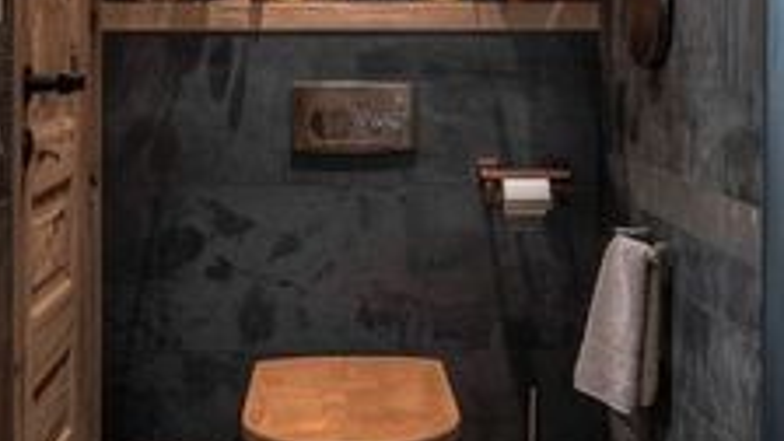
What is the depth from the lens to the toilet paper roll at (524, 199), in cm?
280.5
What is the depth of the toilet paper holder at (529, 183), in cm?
290.2
